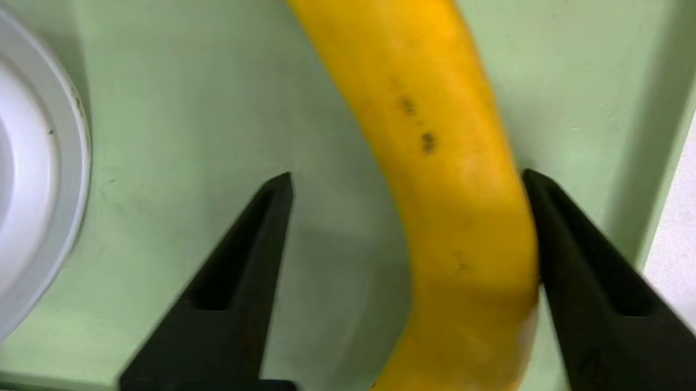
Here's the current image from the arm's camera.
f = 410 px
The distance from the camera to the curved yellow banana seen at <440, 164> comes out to 83 millimetres.
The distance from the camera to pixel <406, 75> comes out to 86 millimetres.
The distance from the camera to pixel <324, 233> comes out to 132 millimetres.
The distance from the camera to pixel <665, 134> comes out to 111 millimetres.
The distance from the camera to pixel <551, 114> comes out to 114 millimetres.
